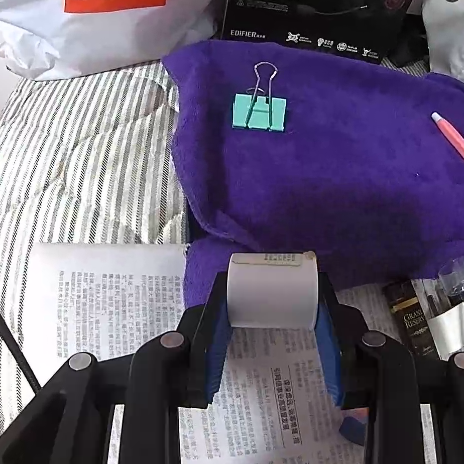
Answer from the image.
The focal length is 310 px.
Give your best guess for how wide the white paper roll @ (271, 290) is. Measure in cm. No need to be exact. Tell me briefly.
In reality, the white paper roll @ (271, 290) is 3 centimeters wide.
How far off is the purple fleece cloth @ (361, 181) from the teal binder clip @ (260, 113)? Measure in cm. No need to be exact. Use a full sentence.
The segment joining the teal binder clip @ (260, 113) and the purple fleece cloth @ (361, 181) has a length of 10 centimeters.
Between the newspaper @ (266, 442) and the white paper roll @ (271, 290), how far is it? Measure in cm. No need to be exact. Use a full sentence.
The distance of the white paper roll @ (271, 290) from the newspaper @ (266, 442) is about 11 centimeters.
